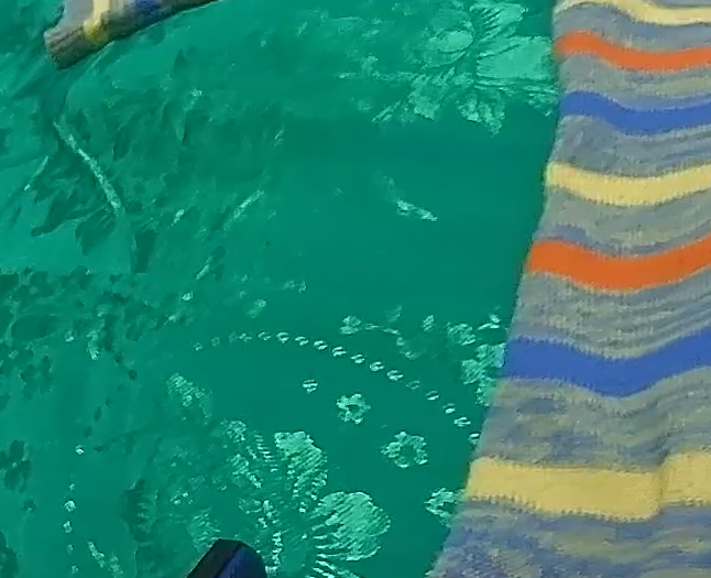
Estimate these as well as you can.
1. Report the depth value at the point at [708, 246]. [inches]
5 in
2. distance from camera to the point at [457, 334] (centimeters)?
15 cm
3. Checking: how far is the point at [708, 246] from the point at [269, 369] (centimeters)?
10 cm
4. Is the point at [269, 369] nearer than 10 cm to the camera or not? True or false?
false
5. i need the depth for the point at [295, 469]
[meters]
0.14 m
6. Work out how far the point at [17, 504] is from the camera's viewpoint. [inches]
6 in
